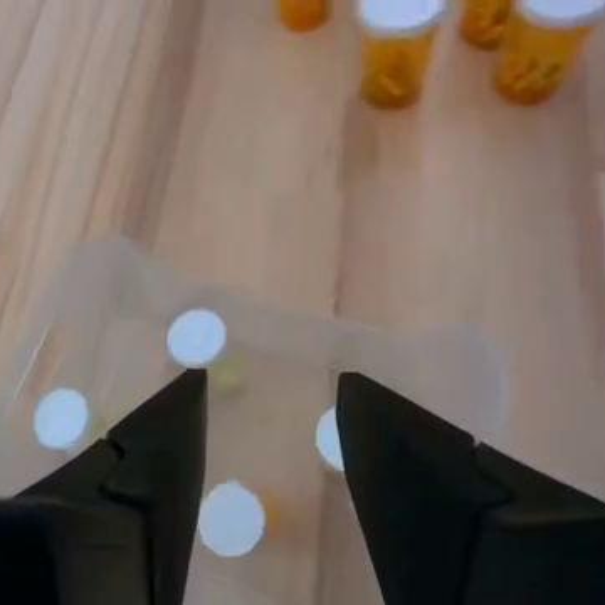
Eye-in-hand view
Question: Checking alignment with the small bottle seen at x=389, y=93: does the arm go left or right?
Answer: right

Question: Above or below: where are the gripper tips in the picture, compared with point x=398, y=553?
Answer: above

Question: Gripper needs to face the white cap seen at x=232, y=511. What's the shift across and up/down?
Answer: 10 millimetres to the left, 95 millimetres down

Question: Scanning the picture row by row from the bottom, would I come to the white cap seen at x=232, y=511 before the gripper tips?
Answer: yes

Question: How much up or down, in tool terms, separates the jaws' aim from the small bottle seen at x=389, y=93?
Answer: 66 millimetres up

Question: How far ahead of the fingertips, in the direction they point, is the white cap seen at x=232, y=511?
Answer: 79 millimetres

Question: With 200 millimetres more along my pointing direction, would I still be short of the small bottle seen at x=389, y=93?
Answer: yes

